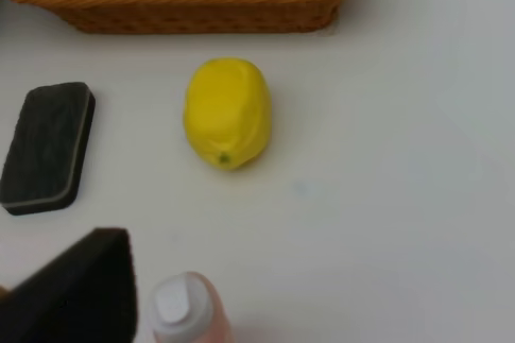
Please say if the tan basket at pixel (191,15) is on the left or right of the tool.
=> left
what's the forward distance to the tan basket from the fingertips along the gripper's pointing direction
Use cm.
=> 40
